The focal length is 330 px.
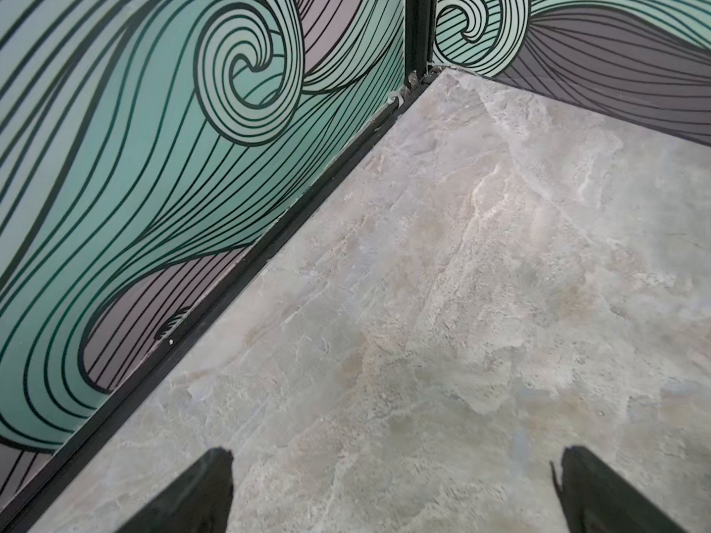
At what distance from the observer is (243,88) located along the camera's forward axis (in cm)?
27.9

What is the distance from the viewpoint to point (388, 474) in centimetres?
19.0

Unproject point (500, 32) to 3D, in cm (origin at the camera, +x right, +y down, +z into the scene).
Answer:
(17.8, -26.6, 38.8)

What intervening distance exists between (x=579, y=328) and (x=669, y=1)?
1.044 ft

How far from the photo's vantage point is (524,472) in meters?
0.18

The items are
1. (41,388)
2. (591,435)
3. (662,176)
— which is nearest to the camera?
(591,435)

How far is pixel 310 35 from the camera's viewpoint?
313mm

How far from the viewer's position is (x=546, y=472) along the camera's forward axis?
179mm

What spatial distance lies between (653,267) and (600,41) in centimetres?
25.0

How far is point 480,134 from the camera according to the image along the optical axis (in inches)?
13.83

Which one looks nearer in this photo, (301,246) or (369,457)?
(369,457)

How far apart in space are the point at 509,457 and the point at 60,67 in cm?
31.3

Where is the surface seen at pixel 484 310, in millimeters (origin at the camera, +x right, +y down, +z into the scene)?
(97, 31, 238)

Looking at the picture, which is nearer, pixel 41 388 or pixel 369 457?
pixel 369 457

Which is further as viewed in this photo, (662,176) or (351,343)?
(662,176)

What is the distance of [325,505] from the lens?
0.612 ft

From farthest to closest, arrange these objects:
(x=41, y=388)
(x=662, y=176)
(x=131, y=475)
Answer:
(x=662, y=176) → (x=41, y=388) → (x=131, y=475)

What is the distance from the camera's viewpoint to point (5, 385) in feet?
0.75

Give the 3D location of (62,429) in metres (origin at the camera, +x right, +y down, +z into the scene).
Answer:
(-0.212, 0.112, 0.271)

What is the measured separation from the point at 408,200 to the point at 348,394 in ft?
0.56

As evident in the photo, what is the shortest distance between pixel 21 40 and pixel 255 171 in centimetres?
16.1

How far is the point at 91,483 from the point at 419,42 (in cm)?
51.6

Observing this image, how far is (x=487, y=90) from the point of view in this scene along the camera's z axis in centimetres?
39.6
